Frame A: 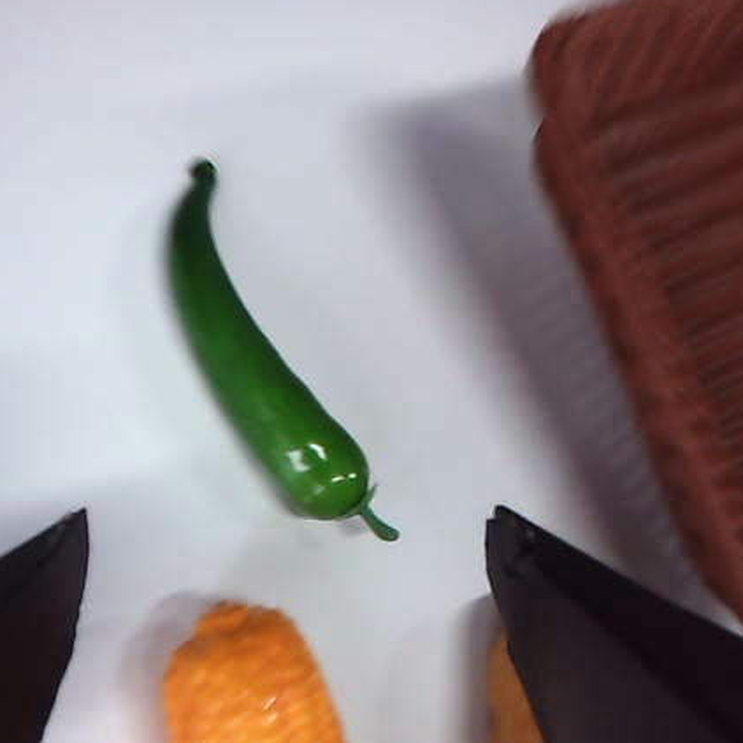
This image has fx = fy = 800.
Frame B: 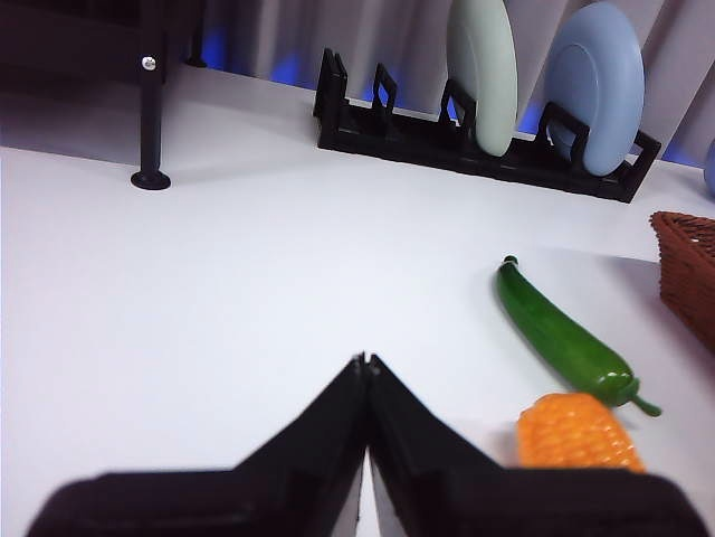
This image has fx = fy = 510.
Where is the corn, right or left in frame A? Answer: left
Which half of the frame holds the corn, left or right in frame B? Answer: right
